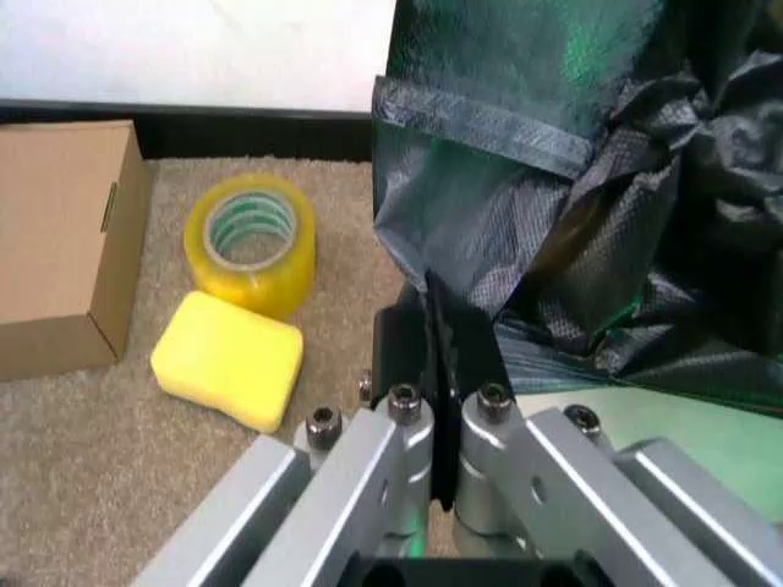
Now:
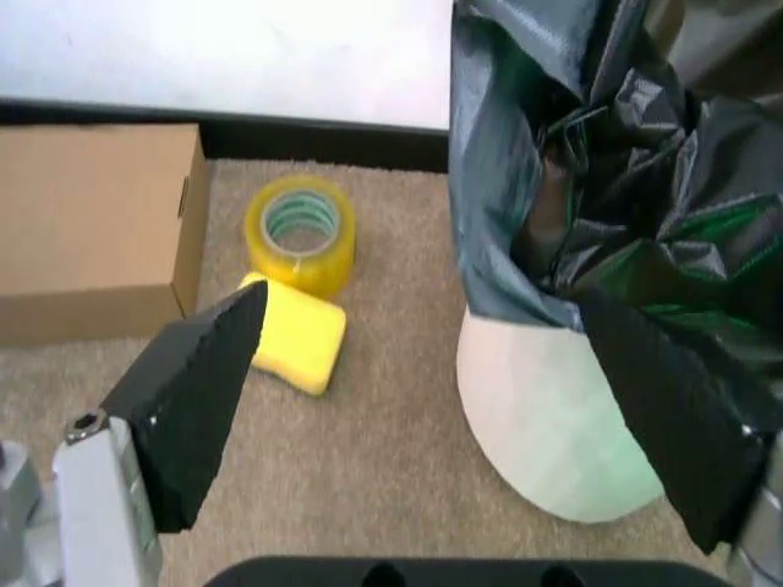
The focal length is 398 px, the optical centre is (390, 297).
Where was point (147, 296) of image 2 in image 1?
[61, 329]
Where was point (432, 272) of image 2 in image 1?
[405, 277]
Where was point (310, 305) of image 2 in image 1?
[260, 326]
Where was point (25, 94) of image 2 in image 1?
out of view
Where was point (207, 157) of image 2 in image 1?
[146, 157]
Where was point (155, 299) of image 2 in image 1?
[72, 331]
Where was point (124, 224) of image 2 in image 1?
[33, 243]
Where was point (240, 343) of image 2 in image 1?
on the gripper
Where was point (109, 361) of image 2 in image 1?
[19, 407]
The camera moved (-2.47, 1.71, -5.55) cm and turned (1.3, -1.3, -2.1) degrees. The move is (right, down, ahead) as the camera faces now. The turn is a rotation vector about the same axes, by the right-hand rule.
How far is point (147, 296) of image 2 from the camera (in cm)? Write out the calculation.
Match in image 1: (61, 329)
Lens distortion: small
Corrected for the turn = (61, 329) rotated by (-1.3, 1.3, 2.1) degrees = (74, 326)
Shift in x = 74 − 147 = -73 px
Pixels from centre = 74 − 390 = -316 px
Depth = (focal length × move right − pixels from centre × move ahead) ÷ shift = (398 × (-2.47) − (-316) × (-5.55)) ÷ (-73) = (-983.06 − 1753.8) ÷ (-73) = -2736.86 ÷ (-73) = 37.5 cm
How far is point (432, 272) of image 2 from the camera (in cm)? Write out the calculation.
Match in image 1: (405, 277)
Lens distortion: small
Corrected for the turn = (405, 277) rotated by (-1.3, 1.3, 2.1) degrees = (415, 287)
Shift in x = 415 − 432 = -17 px
Pixels from centre = 415 − 390 = 25 px
Depth = (focal length × move right − pixels from centre × move ahead) ÷ shift = (398 × (-2.47) − 25 × (-5.55)) ÷ (-17) = (-983.06 − (-138.75)) ÷ (-17) = -844.31 ÷ (-17) = 49.7 cm
